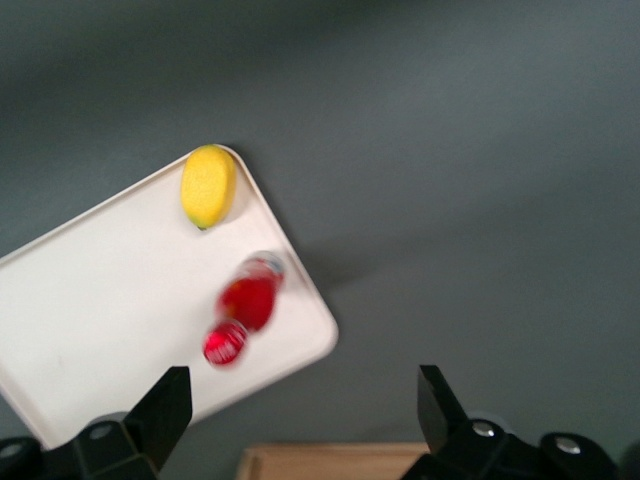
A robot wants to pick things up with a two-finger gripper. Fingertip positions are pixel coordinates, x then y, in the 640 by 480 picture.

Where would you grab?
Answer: [[186, 324], [277, 330]]

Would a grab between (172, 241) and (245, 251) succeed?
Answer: No

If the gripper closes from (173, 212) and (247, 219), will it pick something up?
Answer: Yes

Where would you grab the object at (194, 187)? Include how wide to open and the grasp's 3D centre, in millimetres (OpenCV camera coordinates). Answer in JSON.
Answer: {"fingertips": [[177, 184], [247, 189]], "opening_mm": 71, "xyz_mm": [-114, -55, 392]}

